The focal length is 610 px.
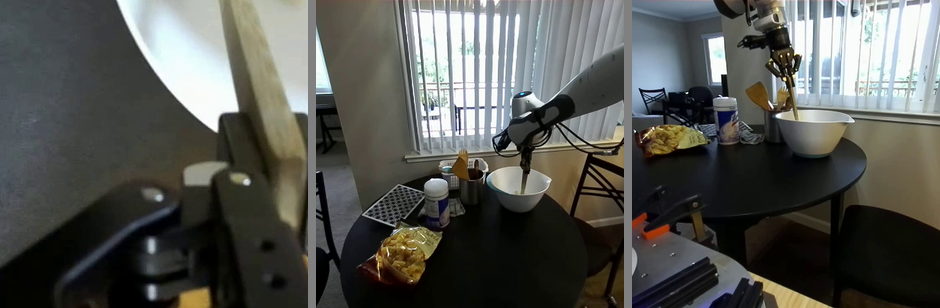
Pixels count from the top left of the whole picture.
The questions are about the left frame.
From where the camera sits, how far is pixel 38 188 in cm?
49.6

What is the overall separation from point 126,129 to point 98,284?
38.4 cm

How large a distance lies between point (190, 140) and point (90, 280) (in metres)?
0.409

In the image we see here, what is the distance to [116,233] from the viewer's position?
0.365 ft

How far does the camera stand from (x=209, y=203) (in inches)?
5.04

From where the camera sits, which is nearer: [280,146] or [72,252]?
[72,252]

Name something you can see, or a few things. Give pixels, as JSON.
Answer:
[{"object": "wooden spoon", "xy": [248, 41]}]

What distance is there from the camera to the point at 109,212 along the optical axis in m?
0.118

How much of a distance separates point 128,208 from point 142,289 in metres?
0.016

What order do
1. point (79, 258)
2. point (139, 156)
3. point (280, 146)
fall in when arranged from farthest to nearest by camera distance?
point (139, 156)
point (280, 146)
point (79, 258)

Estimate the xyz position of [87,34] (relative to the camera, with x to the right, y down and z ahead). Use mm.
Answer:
(-48, -87, 440)

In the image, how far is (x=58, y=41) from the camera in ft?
1.432

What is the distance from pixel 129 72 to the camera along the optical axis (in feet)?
1.525

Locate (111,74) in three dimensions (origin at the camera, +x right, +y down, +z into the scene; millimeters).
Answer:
(-32, -60, 462)

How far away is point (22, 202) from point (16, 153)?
4.6 centimetres

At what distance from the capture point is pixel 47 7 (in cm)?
42.2

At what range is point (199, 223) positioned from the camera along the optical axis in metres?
0.122

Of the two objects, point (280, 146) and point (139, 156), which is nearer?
point (280, 146)
